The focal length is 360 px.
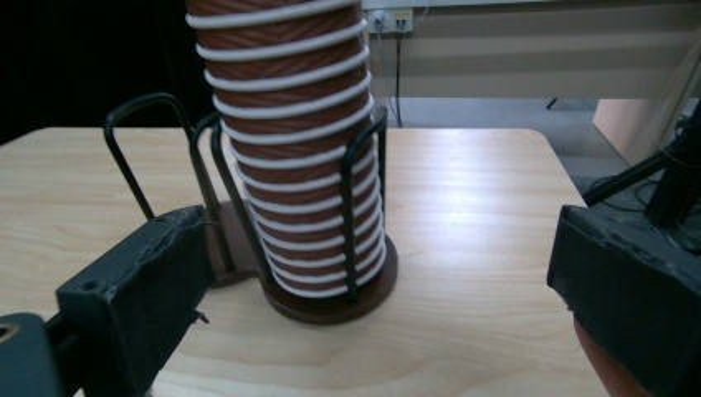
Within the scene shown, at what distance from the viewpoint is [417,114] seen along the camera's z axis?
217.4cm

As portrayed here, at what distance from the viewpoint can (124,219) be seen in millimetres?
369

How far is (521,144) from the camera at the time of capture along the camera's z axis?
17.17 inches

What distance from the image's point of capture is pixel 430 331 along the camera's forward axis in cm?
23.4

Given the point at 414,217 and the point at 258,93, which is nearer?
the point at 258,93

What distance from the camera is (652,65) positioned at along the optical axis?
4.275 ft

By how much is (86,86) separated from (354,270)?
154.1cm

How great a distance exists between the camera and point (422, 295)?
25.9cm

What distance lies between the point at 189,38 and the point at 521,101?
6.396 ft

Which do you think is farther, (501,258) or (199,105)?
(199,105)

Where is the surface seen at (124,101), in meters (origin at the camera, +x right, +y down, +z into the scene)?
(-0.874, -0.375, 1.389)

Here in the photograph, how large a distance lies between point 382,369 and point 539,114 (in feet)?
7.450

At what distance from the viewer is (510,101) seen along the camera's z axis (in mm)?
2294

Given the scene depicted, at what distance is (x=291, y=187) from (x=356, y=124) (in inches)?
1.87

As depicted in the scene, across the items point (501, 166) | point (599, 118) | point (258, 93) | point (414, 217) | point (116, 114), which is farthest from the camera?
point (599, 118)

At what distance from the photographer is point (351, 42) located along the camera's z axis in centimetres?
17.0

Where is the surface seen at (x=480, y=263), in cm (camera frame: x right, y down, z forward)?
(10.2, 5.1, 28.1)
